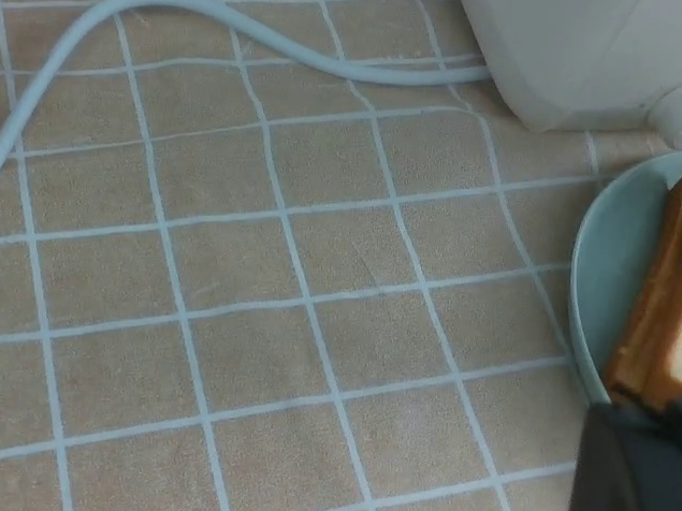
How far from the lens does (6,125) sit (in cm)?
35.8

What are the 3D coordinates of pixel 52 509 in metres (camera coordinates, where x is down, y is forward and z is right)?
(0.080, 0.301, -0.090)

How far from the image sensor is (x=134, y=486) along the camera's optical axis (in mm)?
312

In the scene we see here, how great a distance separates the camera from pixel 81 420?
1.043ft

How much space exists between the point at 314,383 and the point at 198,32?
0.167 meters

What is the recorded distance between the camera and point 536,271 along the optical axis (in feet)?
1.320

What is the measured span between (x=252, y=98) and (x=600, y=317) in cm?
16.6

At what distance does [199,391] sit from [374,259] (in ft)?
0.300

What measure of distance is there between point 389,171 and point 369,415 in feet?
0.357

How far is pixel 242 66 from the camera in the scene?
41.3 centimetres

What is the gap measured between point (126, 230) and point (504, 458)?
16.1 cm

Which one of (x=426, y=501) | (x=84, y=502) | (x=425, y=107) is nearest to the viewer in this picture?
(x=84, y=502)

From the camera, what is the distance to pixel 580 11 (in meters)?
0.370

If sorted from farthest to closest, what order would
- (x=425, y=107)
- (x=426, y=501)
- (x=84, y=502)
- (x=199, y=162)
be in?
(x=425, y=107), (x=199, y=162), (x=426, y=501), (x=84, y=502)

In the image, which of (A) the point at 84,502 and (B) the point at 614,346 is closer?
(A) the point at 84,502

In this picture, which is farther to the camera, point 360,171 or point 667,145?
point 667,145

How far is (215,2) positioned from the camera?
41.0 centimetres

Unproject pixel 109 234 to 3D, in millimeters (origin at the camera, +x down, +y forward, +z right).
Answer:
(-8, 356, -86)

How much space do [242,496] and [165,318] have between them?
0.069 meters

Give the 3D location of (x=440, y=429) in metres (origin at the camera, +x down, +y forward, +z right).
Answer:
(0.062, 0.353, 0.035)

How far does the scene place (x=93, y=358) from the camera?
330mm

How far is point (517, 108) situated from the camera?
41.9cm

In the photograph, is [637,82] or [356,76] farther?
[356,76]
